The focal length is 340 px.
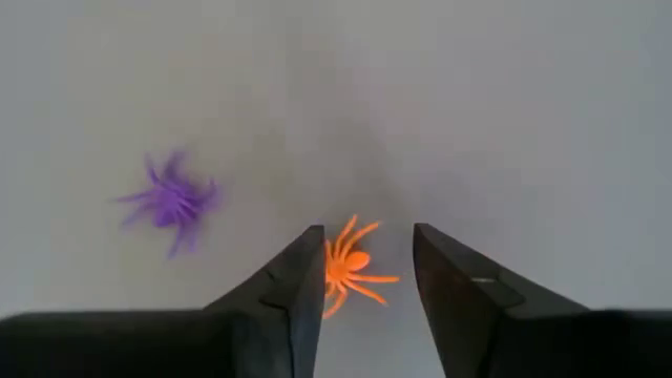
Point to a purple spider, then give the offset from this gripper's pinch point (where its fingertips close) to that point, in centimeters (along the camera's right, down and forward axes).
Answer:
(171, 200), offset (-6.6, -1.4, 0.7)

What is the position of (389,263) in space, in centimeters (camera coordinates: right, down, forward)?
(1.8, 2.6, 11.6)

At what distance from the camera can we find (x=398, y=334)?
0.385ft

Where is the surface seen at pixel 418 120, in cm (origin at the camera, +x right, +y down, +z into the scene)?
(2.8, -2.2, 11.4)

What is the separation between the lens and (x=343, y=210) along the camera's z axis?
0.116 meters

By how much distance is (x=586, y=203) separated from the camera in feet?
0.377

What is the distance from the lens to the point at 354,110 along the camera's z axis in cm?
11.4

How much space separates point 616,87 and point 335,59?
0.310 feet

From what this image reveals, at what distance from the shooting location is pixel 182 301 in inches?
4.62

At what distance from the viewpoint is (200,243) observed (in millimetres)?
116

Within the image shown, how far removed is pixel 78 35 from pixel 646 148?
0.195 meters

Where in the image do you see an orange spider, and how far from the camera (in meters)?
[350,270], 0.115 meters

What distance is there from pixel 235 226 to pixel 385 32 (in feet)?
0.270

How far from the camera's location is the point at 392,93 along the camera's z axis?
4.48 inches

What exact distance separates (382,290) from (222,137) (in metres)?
0.075

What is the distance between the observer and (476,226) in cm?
11.6
